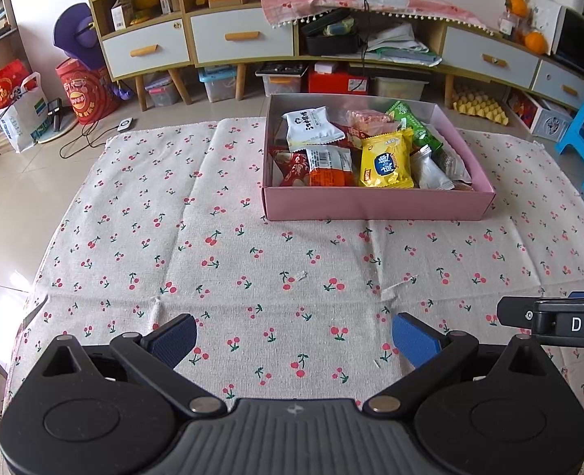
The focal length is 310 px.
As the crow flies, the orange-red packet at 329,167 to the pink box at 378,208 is 0.063 metres.
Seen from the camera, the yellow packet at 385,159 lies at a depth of 0.294 metres.
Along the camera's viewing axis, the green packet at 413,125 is 0.320 metres out.
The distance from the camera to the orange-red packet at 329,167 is 0.294 metres.
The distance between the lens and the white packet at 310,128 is 0.325 metres.
